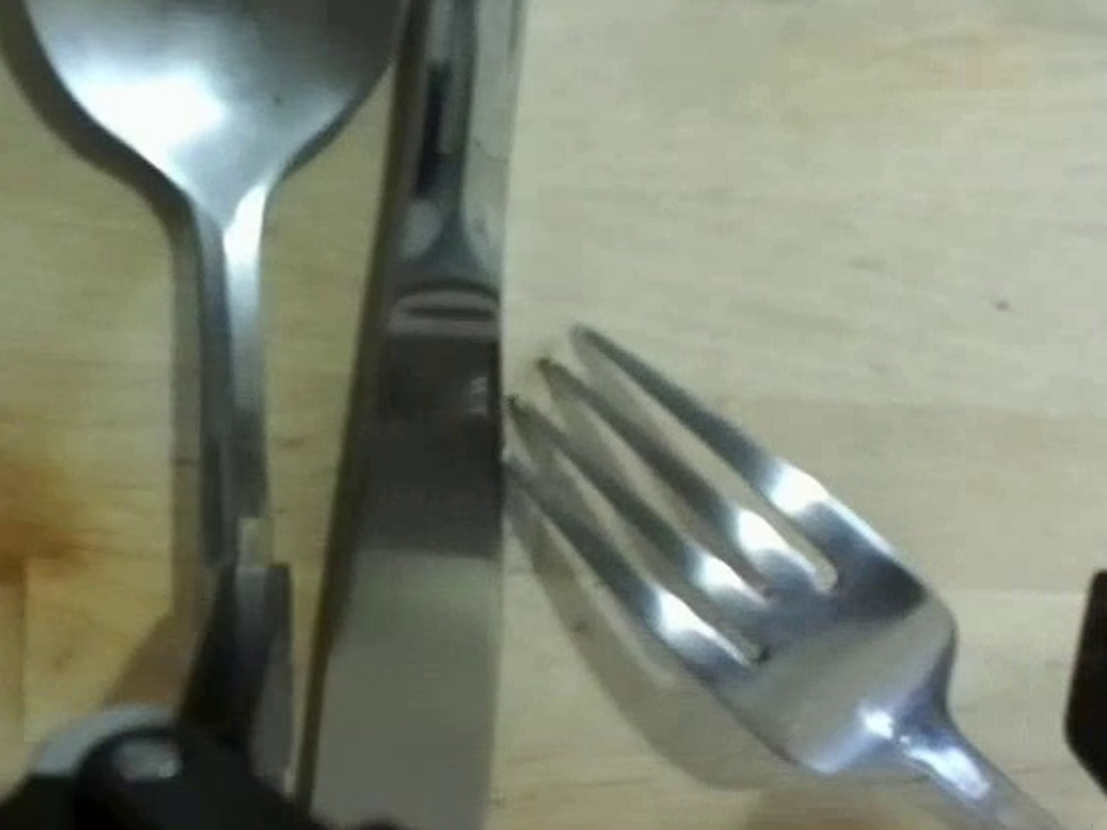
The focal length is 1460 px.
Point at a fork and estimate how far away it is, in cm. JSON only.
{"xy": [784, 603], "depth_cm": 17.5}
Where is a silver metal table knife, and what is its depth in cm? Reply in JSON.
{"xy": [403, 699], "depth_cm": 18.0}
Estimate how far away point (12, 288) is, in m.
0.165
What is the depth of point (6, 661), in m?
0.175
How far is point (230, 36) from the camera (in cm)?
15.6
